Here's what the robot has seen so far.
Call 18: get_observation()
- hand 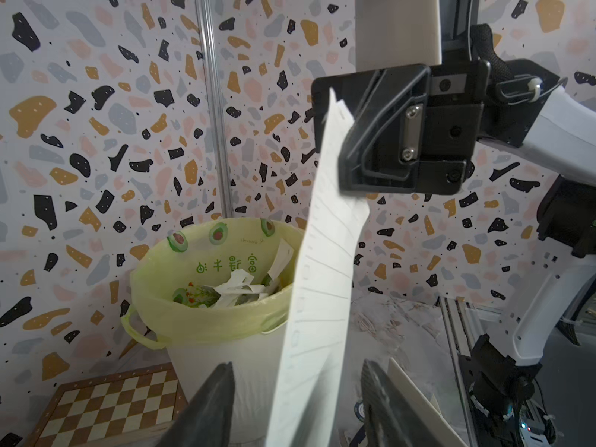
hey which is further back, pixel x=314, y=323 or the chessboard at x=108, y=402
The chessboard at x=108, y=402.
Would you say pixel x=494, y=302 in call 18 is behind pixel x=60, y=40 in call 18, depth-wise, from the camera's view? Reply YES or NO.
YES.
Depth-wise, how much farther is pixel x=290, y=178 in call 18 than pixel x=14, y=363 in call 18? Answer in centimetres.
39 centimetres.
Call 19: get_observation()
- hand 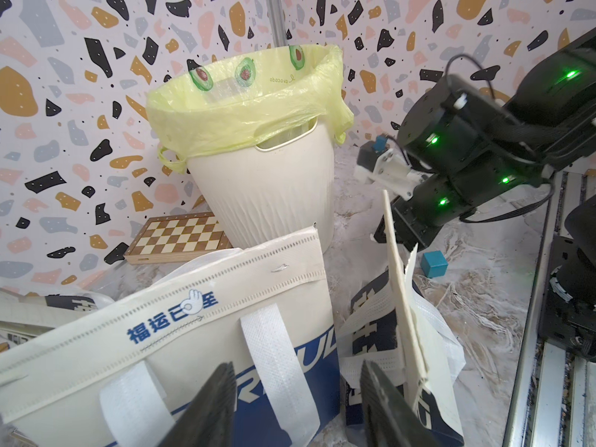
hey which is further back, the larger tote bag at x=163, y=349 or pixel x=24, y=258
Pixel x=24, y=258.
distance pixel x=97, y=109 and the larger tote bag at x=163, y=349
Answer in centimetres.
55 centimetres.
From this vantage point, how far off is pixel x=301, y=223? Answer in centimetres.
40 centimetres.
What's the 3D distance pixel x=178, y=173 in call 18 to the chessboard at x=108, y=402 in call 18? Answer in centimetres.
51 centimetres.
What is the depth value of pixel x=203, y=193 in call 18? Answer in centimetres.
80 centimetres.
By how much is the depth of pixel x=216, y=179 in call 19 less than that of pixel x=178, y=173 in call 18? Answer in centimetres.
36 centimetres.
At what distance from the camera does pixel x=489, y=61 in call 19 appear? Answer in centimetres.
52 centimetres.
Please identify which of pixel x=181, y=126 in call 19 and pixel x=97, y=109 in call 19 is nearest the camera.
Pixel x=181, y=126 in call 19.
